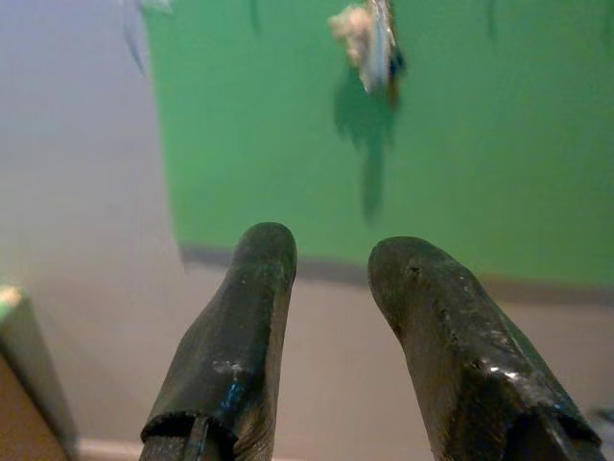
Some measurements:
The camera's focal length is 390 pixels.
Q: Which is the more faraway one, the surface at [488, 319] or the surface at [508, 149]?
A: The surface at [508, 149]
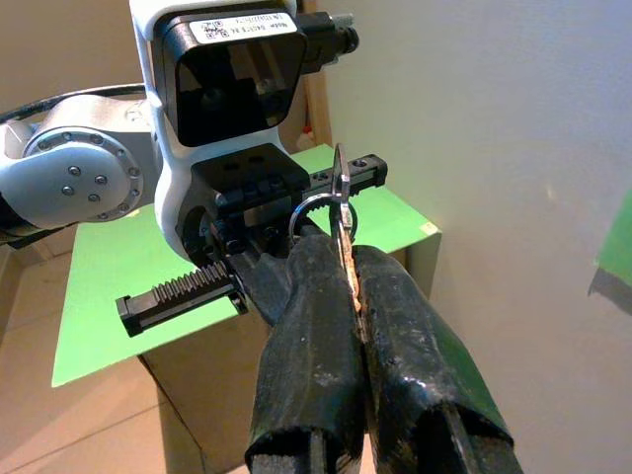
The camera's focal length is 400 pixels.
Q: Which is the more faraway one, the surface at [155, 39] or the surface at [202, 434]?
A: The surface at [202, 434]
